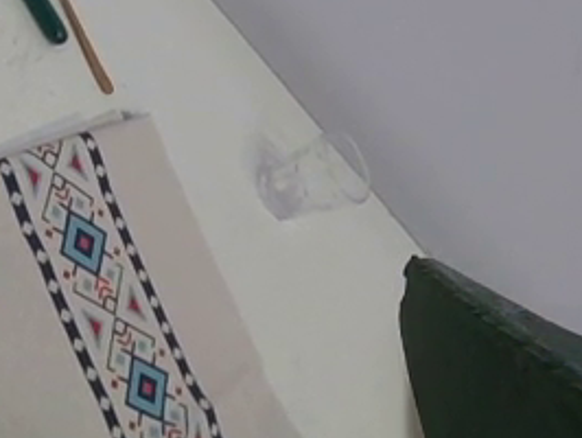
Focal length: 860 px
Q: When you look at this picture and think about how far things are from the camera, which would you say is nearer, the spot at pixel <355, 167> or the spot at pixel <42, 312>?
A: the spot at pixel <42, 312>
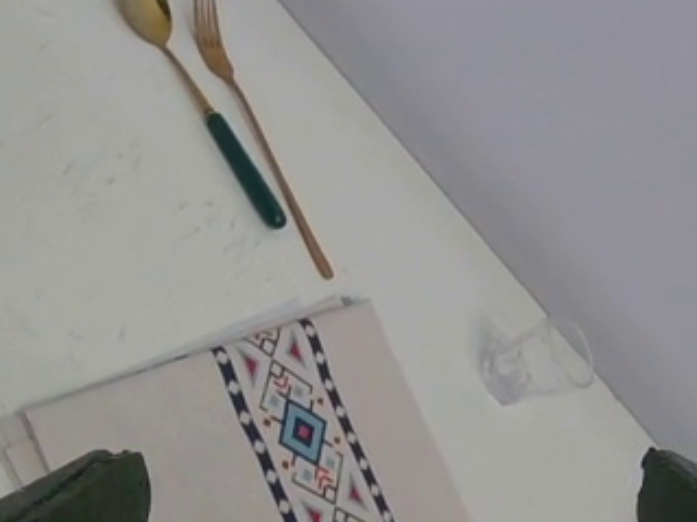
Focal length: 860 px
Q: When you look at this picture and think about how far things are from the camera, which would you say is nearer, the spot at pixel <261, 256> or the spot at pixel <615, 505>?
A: the spot at pixel <261, 256>
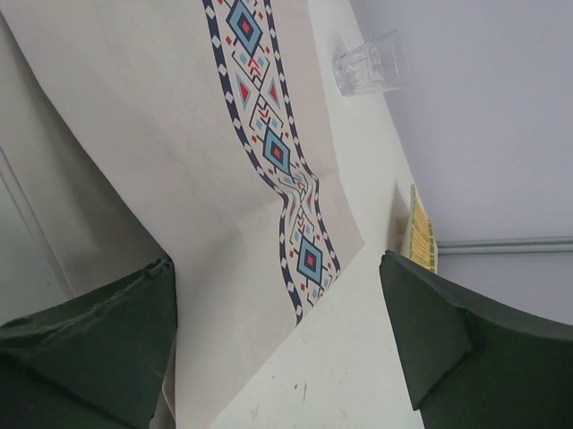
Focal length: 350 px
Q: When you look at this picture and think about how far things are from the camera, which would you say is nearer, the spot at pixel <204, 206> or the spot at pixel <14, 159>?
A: the spot at pixel <14, 159>
